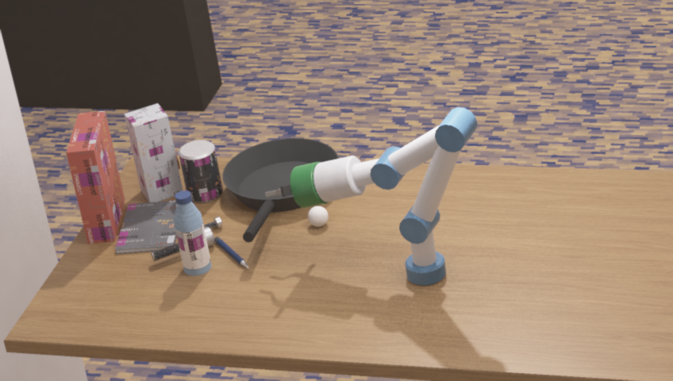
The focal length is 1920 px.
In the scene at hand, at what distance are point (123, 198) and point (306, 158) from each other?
386mm

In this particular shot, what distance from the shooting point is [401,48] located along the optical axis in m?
6.176

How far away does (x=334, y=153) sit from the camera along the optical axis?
3.911 metres

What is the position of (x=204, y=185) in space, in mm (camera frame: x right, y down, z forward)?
(-267, -10, 3870)

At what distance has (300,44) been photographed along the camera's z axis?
6.296 metres

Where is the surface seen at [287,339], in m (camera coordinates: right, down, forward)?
(-0.088, 0.268, 3.451)

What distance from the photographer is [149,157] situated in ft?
12.696

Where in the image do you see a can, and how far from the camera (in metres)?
[201,171], 3.853 metres

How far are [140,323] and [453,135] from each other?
70.1 cm

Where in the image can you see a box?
(154,153)

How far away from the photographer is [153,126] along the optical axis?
12.605 ft

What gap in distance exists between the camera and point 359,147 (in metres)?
5.672

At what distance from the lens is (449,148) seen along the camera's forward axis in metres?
3.348

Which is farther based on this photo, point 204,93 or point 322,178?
point 204,93

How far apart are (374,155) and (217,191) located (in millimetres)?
1765

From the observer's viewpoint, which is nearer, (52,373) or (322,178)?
(322,178)

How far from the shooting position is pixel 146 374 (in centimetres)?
483.9

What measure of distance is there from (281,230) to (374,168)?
1.159 feet
